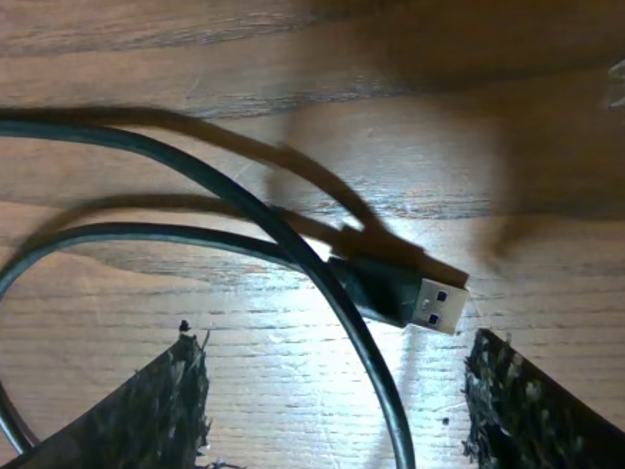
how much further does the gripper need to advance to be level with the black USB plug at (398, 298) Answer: 22 millimetres
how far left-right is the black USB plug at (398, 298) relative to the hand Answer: right by 17 millimetres
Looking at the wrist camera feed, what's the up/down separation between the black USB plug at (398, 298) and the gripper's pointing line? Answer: up by 5 millimetres
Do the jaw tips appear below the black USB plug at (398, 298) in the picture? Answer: yes
